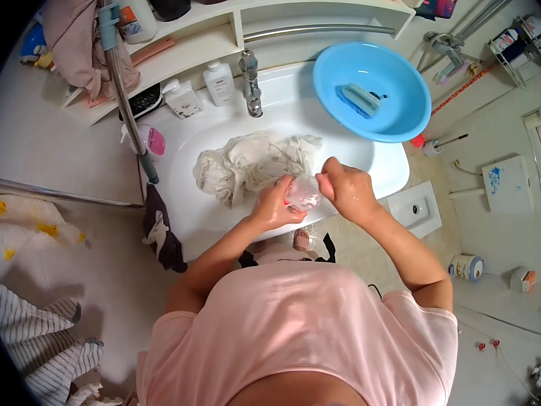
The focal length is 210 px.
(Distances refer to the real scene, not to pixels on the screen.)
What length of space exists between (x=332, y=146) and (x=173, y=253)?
1.965ft

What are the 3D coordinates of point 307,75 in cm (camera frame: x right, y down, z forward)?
(10.9, -41.2, 56.9)

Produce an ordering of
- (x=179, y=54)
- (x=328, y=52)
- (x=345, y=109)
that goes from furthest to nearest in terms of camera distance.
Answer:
(x=345, y=109) → (x=328, y=52) → (x=179, y=54)

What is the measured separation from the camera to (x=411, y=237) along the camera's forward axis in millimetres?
285

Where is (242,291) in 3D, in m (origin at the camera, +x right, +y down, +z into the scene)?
(-0.041, 0.124, 0.273)

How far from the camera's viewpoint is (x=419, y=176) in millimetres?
1404

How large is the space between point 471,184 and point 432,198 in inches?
15.67

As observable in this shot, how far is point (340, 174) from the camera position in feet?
1.004

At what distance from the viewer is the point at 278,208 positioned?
1.315 feet

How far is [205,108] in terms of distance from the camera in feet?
1.844

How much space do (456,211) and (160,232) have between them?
207.0 centimetres

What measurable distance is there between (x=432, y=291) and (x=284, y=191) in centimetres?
33.3

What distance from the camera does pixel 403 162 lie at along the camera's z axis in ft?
1.732

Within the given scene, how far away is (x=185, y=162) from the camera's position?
584mm

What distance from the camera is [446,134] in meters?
1.119

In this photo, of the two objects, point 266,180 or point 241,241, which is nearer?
point 241,241

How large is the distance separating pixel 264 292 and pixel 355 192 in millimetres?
203

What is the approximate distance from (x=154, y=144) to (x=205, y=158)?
0.196 meters

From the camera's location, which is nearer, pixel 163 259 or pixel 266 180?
pixel 163 259

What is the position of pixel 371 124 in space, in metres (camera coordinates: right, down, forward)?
(0.303, -0.242, 0.545)

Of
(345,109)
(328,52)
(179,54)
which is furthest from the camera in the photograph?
(345,109)

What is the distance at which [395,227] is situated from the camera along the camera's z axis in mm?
295
